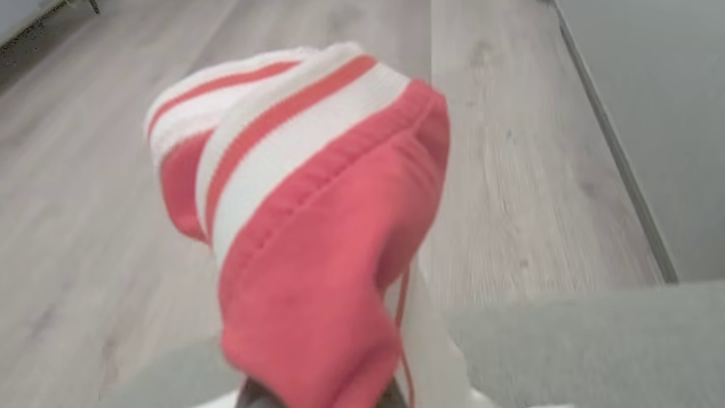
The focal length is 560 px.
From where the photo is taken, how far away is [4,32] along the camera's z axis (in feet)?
6.281

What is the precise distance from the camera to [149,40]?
2.029 metres

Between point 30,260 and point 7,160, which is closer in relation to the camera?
point 30,260

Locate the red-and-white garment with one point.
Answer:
(319,210)

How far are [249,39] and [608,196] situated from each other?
126.1 centimetres

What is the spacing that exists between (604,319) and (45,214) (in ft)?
4.066

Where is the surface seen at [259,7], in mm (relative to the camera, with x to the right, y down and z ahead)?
(-368, -689, 2036)

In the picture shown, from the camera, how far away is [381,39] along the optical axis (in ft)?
5.094

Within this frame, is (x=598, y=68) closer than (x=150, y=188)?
Yes

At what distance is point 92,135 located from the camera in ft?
4.846

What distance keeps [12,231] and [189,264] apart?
0.512 m

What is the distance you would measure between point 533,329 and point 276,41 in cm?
159.0

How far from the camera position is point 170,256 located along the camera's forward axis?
0.975 metres

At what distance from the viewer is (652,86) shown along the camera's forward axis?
2.096 feet

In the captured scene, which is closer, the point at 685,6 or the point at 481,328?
the point at 481,328

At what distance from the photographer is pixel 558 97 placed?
3.722 ft

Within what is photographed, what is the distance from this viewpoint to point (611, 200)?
2.840 feet

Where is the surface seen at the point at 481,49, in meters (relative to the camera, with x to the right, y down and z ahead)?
(0.274, -0.354, 1.372)
